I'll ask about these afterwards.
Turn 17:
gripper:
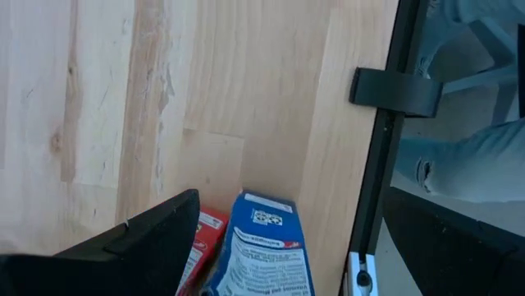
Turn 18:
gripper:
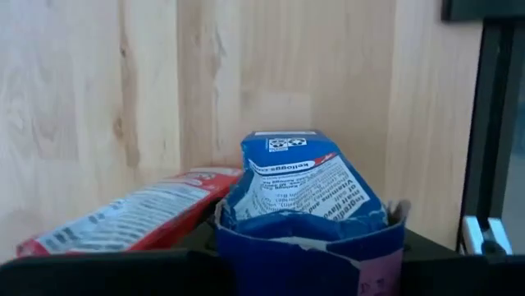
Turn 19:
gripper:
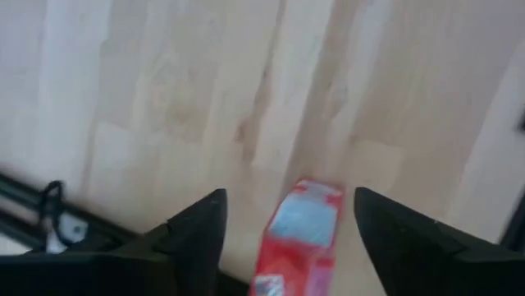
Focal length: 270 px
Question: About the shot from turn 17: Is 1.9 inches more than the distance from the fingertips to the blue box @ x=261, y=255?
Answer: Yes.

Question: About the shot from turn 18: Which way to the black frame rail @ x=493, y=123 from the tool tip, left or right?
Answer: Right.

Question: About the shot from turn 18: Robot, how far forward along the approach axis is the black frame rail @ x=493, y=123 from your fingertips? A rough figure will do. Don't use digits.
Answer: Two inches.

